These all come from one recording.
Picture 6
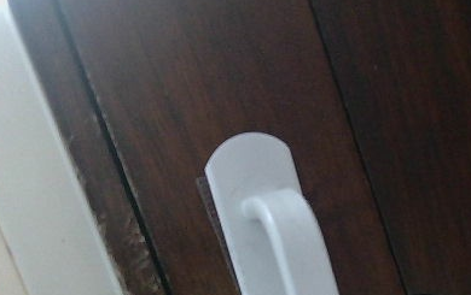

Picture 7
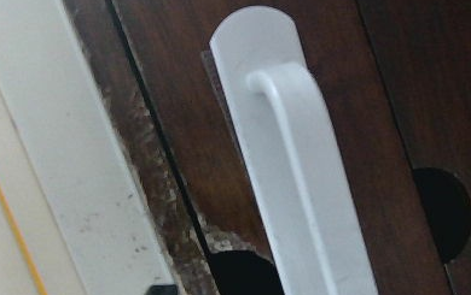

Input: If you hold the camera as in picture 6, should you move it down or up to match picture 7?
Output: down
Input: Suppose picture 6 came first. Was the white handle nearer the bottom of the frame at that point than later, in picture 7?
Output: yes
